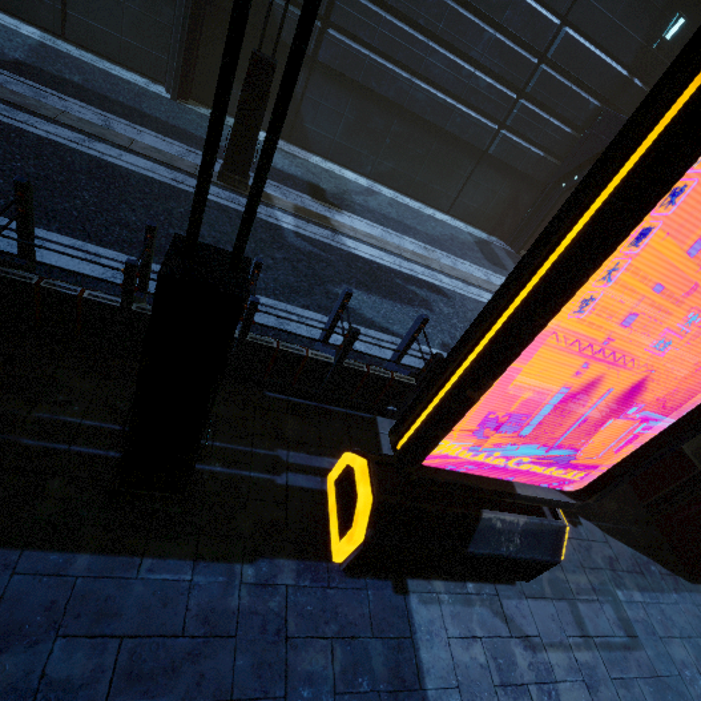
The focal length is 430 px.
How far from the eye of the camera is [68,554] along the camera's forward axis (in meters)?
3.33

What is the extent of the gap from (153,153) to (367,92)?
7.01 metres

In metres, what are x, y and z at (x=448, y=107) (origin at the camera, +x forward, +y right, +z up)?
(13.29, 3.02, 7.33)

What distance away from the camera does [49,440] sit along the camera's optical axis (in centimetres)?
394

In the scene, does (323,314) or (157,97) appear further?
(157,97)

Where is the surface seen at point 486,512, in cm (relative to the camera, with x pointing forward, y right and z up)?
(415, 137, -164)

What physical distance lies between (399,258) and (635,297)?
14.4 meters

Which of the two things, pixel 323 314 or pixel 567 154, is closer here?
pixel 323 314

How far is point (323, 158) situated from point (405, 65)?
344cm

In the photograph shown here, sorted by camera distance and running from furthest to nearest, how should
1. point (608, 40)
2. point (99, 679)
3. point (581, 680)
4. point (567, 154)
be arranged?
point (567, 154), point (608, 40), point (581, 680), point (99, 679)

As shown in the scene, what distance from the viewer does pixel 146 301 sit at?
5.83 meters

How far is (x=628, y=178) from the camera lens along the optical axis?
2169 mm

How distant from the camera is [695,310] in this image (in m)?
20.0

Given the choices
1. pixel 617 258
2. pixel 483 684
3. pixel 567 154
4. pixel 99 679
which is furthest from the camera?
pixel 617 258

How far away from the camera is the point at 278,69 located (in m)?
12.5

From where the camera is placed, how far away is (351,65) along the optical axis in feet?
40.7

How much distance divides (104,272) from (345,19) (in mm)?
10117

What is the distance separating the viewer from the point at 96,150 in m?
8.22

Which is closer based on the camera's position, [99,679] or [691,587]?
[99,679]

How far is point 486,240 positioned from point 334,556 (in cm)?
1395

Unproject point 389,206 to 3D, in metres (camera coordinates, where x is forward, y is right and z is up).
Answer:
(13.40, 1.22, 4.38)

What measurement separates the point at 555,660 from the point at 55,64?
14.5m

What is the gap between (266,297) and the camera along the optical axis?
706cm
